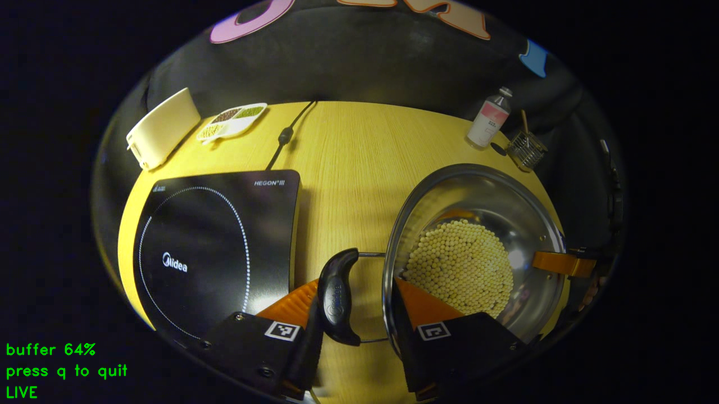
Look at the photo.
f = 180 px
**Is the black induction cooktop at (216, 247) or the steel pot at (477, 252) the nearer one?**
The nearer one is the black induction cooktop.

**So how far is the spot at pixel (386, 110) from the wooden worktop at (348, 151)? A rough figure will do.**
Around 0.20m, point to point.

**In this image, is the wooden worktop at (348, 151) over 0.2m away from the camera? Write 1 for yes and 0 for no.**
1

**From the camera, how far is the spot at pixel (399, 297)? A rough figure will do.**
Roughly 0.10m.

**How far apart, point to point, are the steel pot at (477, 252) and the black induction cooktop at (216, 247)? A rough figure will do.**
About 0.29m apart.

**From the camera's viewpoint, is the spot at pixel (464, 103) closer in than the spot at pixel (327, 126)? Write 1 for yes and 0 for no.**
0

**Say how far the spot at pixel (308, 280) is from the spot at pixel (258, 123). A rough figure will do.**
About 0.36m, straight-line.

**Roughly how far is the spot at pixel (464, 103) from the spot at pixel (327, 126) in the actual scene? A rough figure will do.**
Roughly 0.39m in a straight line.

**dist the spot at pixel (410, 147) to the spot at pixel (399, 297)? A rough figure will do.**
About 0.27m, straight-line.

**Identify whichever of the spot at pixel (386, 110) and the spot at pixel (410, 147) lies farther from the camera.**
The more distant is the spot at pixel (386, 110).

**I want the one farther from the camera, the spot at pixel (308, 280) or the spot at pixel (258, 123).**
The spot at pixel (258, 123) is more distant.

